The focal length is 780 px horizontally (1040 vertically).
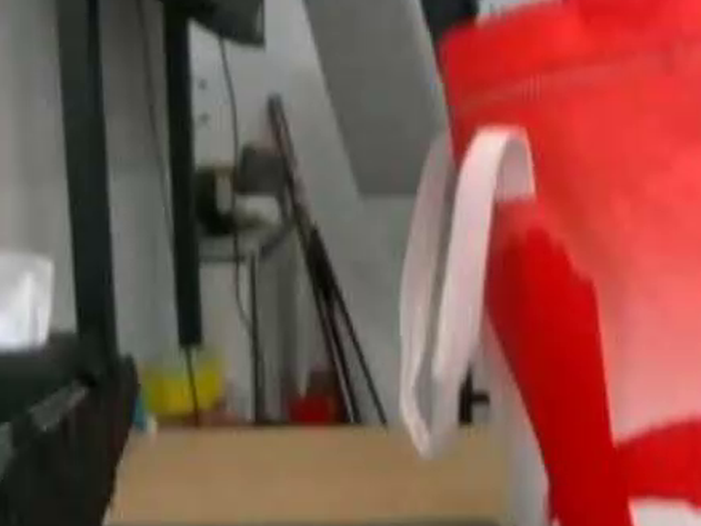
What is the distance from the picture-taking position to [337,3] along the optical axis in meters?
1.994

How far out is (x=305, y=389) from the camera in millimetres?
3017

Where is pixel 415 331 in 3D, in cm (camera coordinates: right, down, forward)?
(3.7, 3.0, 43.9)

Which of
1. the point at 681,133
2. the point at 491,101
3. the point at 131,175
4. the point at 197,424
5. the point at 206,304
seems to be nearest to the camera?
the point at 681,133

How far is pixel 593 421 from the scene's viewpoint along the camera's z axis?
1.062ft

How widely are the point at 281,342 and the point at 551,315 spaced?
2.443m

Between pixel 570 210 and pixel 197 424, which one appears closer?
pixel 570 210

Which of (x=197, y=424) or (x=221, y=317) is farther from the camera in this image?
(x=221, y=317)

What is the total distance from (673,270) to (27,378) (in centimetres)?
62.0

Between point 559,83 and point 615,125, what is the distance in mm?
29

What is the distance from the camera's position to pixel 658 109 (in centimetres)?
30.6

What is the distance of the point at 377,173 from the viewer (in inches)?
85.08

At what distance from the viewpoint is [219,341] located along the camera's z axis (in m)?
2.008

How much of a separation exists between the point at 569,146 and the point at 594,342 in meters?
0.064

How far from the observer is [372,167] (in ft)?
7.144

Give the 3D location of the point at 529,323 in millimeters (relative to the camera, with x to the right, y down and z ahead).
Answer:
(83, 21, 354)

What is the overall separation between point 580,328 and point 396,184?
1779 mm

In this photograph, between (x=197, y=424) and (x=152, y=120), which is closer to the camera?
(x=197, y=424)

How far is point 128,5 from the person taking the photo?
131.0 cm

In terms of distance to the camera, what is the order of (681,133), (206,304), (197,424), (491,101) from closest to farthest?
(681,133)
(491,101)
(197,424)
(206,304)

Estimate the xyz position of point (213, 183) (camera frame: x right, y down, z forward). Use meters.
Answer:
(-0.397, -0.169, 2.315)

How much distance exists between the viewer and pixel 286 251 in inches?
110.21

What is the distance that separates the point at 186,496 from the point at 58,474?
63.5cm
